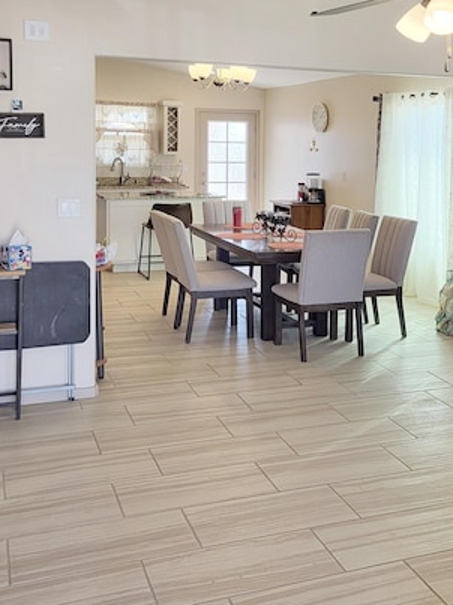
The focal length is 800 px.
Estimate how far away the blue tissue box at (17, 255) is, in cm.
452.3
